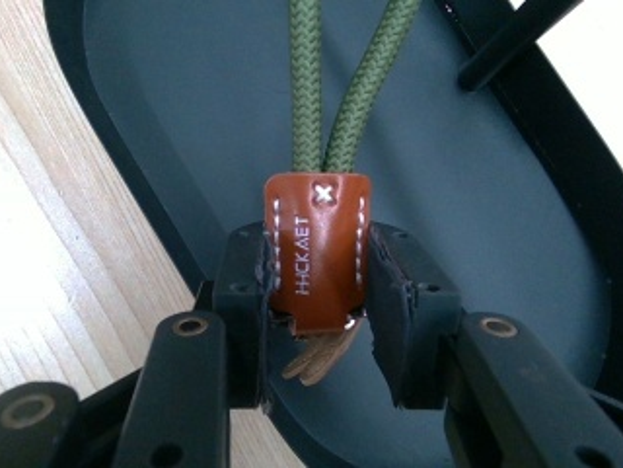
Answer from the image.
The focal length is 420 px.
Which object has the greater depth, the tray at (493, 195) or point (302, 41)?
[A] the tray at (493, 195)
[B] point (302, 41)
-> [A]
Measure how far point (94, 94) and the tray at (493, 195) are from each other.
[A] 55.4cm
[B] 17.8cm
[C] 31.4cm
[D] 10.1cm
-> [B]
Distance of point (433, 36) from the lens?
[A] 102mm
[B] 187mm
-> [B]
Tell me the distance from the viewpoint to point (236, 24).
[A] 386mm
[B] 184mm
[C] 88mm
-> [B]
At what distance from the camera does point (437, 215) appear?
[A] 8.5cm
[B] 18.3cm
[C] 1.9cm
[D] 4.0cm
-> [B]
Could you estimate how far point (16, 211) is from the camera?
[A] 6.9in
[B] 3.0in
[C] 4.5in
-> [A]
